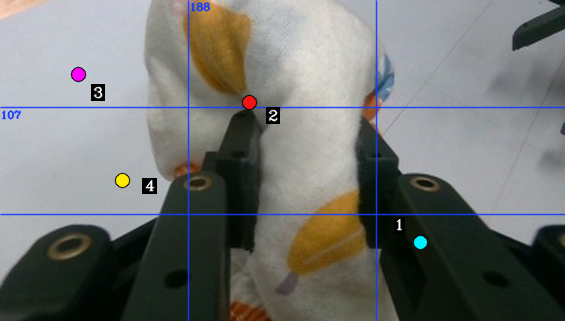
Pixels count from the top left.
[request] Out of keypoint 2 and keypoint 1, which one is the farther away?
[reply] Keypoint 2.
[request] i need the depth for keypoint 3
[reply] 24.5 centimetres.
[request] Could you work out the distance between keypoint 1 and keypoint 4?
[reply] 19.0 centimetres.
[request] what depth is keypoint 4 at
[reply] 20.4 centimetres.
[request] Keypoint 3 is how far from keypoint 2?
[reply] 21.2 centimetres.
